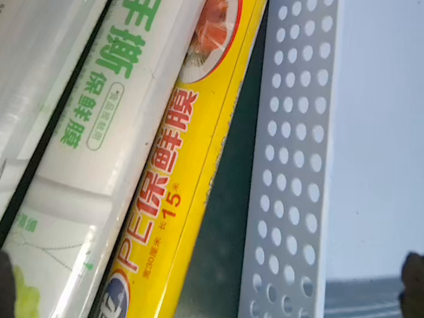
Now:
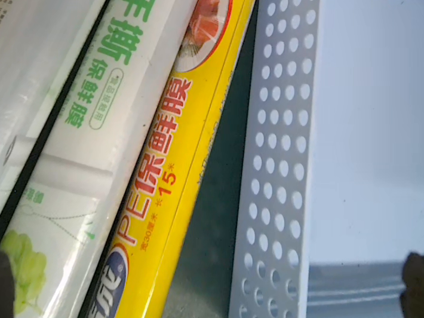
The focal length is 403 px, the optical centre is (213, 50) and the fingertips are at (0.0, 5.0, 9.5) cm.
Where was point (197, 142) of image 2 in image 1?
[203, 160]
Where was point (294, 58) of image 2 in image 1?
[308, 67]
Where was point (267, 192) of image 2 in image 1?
[278, 211]
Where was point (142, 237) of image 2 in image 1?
[144, 263]
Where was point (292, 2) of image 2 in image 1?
[307, 6]
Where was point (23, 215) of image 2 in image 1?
[15, 244]
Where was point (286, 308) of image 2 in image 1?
out of view
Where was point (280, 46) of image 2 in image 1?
[292, 53]
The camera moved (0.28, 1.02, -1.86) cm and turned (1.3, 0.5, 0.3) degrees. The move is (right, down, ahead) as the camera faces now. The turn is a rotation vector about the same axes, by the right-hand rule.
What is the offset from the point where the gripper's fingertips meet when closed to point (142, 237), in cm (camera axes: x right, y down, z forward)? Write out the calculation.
Same point in image 1: (144, 263)
Lens distortion: small
With the camera's turn undone = (144, 263) rotated by (-1.3, -0.5, -0.3) degrees = (141, 276)
Parallax in y = 276 - 237 = 39 px
Pixels from centre = 276 - 50 = 226 px
Depth = (focal length × move down - pixels from centre × move ahead) / parallax = (403 × 1.02 - 226 × (-1.86)) / 39 = (411.06 - (-420.36)) / 39 = 831.42 / 39 = 21.3 cm
Right of the camera ≈ -3.8 cm
Down from the camera ≈ 9.3 cm
Offset = (right, down, depth) - fingertips = (-3.8, 9.3, 21.3) - (0.0, 5.0, 9.5) = (-3.8, 4.3, 11.8) cm
If I closed now, would that point be between the fingertips? no
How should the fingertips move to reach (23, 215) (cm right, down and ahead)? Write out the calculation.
Same point in image 1: (15, 244)
Lens distortion: small
With the camera's turn undone = (15, 244) rotated by (-1.3, -0.5, -0.3) degrees = (9, 257)
Parallax in y = 257 - 215 = 42 px
Pixels from centre = 257 - 50 = 207 px
Depth = (focal length × move down - pixels from centre × move ahead) / parallax = (403 × 1.02 - 207 × (-1.86)) / 42 = (411.06 - (-385.02)) / 42 = 796.08 / 42 = 19.0 cm
Right of the camera ≈ -9.0 cm
Down from the camera ≈ 7.3 cm
Offset = (right, down, depth) - fingertips = (-9.0, 7.3, 19.0) - (0.0, 5.0, 9.5) = (-9.0, 2.3, 9.5) cm
If I closed now, would that point be between the fingertips? no
